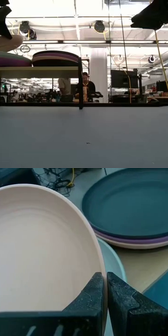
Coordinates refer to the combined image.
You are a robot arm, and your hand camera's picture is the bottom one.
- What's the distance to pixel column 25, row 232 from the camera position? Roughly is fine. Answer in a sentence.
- That's 154 mm.
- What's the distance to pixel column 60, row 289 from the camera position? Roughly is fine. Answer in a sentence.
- That's 136 mm.
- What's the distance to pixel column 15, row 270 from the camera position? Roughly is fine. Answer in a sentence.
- That's 156 mm.
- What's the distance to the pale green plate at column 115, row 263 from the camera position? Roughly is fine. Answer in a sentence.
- That's 193 mm.
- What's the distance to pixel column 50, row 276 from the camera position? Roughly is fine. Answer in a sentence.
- That's 142 mm.
